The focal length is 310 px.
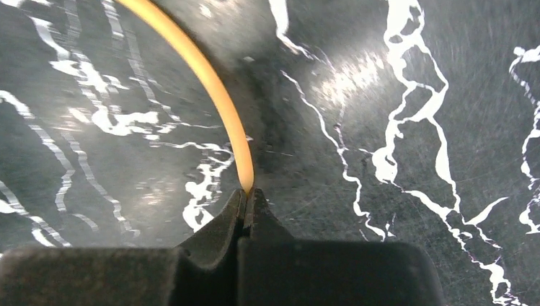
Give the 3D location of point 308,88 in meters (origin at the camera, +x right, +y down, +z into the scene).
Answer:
(0.017, -0.029, 0.142)

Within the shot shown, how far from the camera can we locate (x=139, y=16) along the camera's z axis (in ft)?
0.428

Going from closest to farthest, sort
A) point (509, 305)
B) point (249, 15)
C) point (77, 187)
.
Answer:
point (249, 15)
point (77, 187)
point (509, 305)

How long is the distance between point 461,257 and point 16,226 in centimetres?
27.3

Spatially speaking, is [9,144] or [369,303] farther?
[9,144]

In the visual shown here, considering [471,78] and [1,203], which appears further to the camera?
[1,203]

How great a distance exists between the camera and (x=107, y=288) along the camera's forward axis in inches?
1.20

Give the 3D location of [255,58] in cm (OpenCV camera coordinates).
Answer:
(-0.6, -4.1, 13.7)

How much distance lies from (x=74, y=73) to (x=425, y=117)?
0.538ft

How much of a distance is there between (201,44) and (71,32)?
0.057m

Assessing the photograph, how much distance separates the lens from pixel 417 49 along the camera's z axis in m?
0.132

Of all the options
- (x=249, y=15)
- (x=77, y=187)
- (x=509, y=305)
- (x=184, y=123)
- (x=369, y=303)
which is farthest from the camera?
(x=509, y=305)

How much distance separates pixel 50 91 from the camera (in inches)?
5.79

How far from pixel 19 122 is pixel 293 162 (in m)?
0.142

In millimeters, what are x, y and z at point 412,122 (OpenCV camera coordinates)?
(67, -14, 147)

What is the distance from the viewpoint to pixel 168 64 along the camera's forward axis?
139 millimetres

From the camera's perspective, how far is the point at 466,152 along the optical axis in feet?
0.504

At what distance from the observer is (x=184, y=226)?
18.3 cm

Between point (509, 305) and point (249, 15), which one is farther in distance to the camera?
point (509, 305)

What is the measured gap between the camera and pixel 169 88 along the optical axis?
0.144 meters

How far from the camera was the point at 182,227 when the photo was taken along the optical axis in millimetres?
184

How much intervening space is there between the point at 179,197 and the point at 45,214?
0.285 feet

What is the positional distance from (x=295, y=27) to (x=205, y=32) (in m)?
0.038
